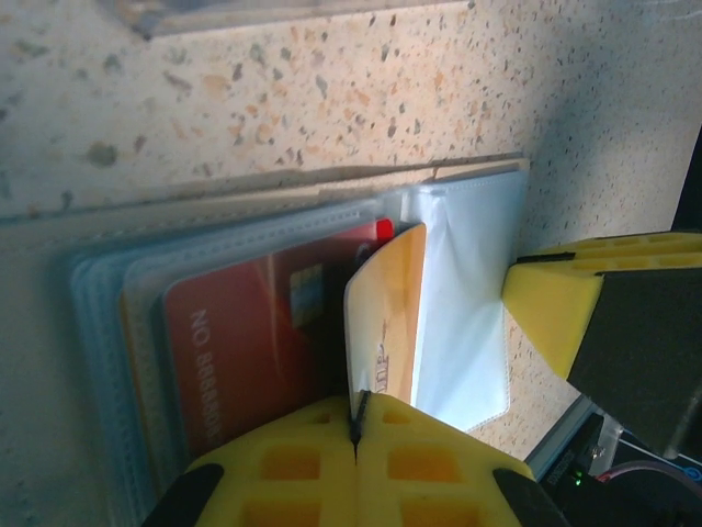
(1) Under 30 centimeters from the camera, the surface at column 554, row 142? (yes/no)
Solution: Yes
(2) Tell me the distance from the viewpoint to the surface at column 155, row 416. (in centimetres)
Solution: About 6.8 centimeters
(3) ok so the surface at column 103, row 449 and the surface at column 657, row 326, which one is further away from the camera in this shot
Solution: The surface at column 657, row 326
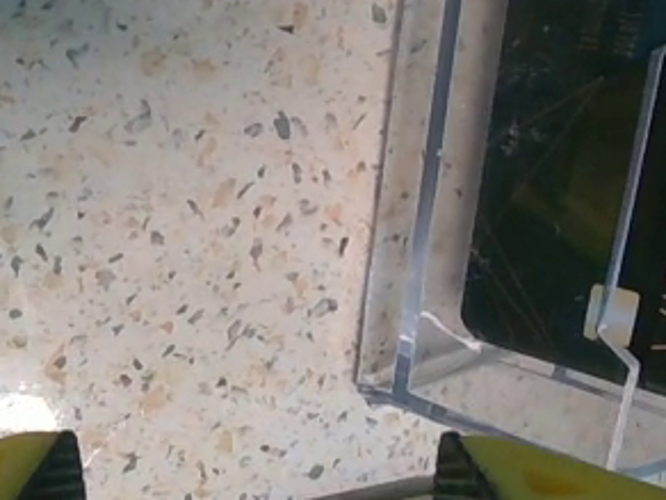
(4) Under 30 centimeters from the camera, the surface at column 509, row 336? (yes/no)
Solution: Yes
(5) Tell me the distance from the viewpoint to the surface at column 441, row 222. (in centimetres)
Solution: About 18.2 centimeters
(6) ok so the surface at column 60, row 78 and the surface at column 548, row 254, which one is further away from the camera in this shot
Solution: The surface at column 548, row 254
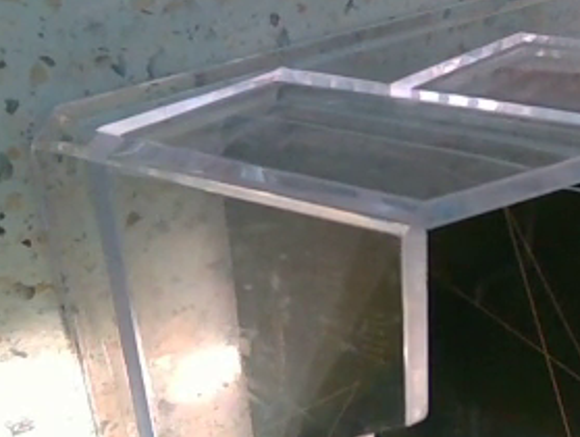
(7) Under 20 centimeters from the camera, the surface at column 275, row 175? (yes/no)
Solution: Yes
(8) Tell me the distance from the viewpoint to the surface at column 572, row 117. (in centimetres)
Solution: About 9.0 centimeters
(9) ok so the surface at column 491, row 190 and the surface at column 410, row 119, which one is further away from the camera in this shot
Solution: The surface at column 410, row 119
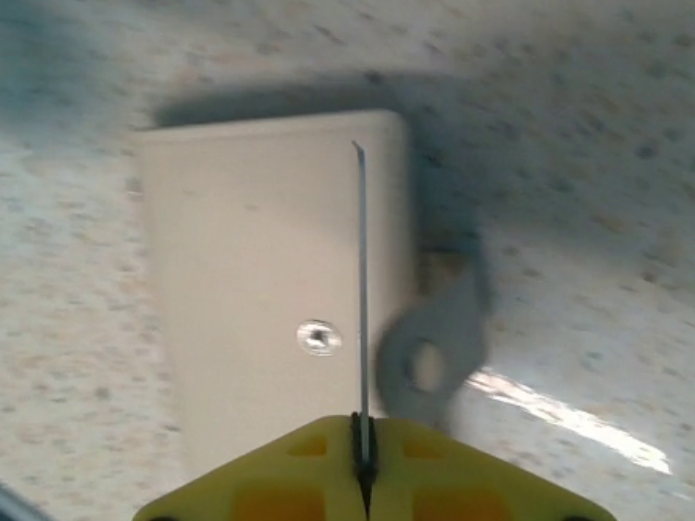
(10) Under 50 centimeters from the camera, the surface at column 55, row 325? (yes/no)
Solution: Yes
(11) Tell me the distance from the viewpoint to the surface at column 150, row 414. (in centimetres)
Solution: About 20.0 centimeters
(12) ok so the surface at column 57, row 446 and the surface at column 631, row 30, which one is further away from the camera in this shot
Solution: The surface at column 57, row 446
